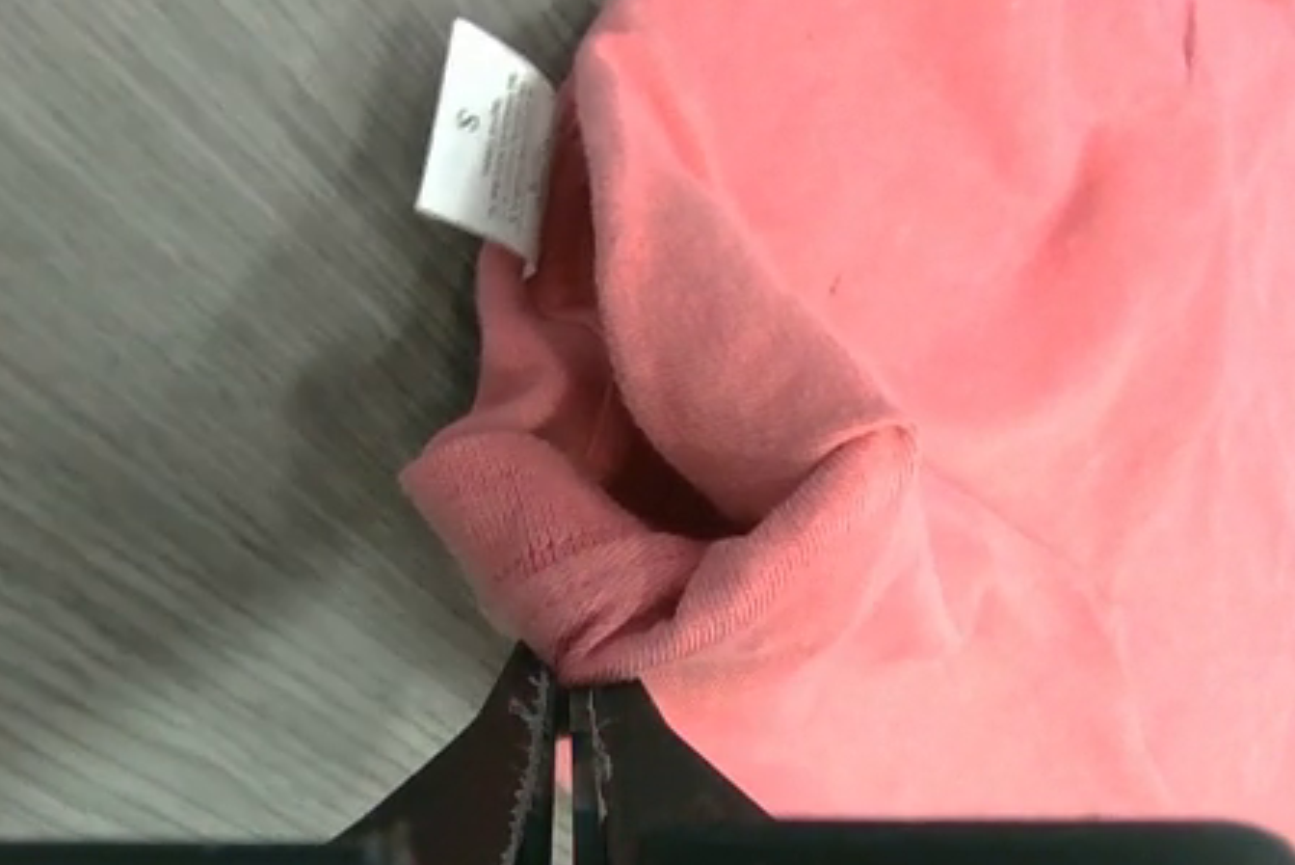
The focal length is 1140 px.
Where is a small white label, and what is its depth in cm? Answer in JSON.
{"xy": [495, 114], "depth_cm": 16.3}
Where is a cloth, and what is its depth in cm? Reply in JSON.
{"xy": [958, 406], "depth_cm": 23.7}
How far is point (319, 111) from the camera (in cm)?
15.0
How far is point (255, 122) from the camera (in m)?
0.14
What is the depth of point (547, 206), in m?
0.17
